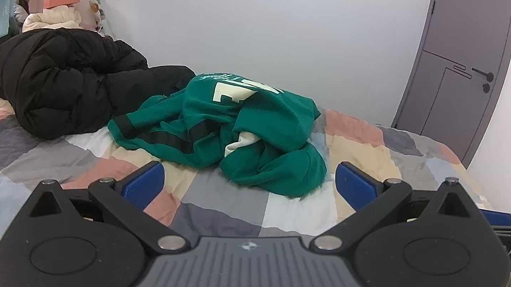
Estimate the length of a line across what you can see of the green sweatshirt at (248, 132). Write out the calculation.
True size ≈ 46.4 cm
Endpoints: (146, 100), (321, 155)
Size in pixels = √((321 − 146)² + (155 − 100)²) = 183 px
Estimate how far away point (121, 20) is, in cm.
175.3
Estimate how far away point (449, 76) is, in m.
1.376
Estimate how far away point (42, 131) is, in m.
0.447
